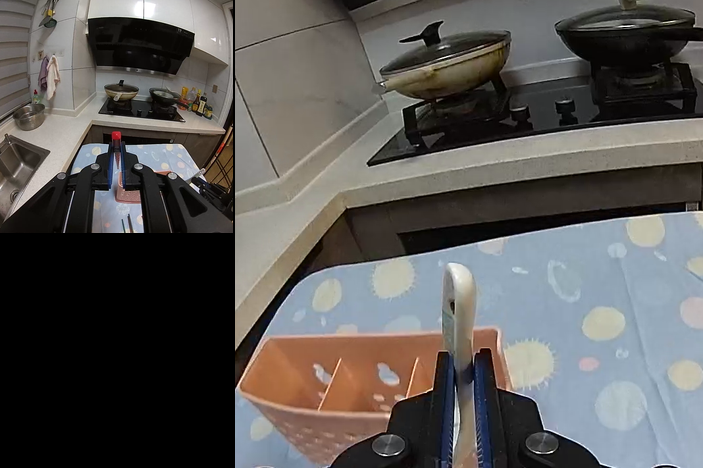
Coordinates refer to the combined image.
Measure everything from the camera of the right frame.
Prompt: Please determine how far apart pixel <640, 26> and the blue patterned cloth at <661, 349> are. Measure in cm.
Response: ~60.9 centimeters

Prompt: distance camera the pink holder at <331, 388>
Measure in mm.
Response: ~268 millimeters

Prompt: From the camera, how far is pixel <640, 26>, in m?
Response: ~0.657 meters

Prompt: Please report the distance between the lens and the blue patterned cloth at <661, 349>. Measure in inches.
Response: ~13.8 inches

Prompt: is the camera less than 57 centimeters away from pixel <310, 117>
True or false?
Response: false

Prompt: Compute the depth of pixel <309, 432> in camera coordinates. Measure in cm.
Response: ~23.6 centimeters

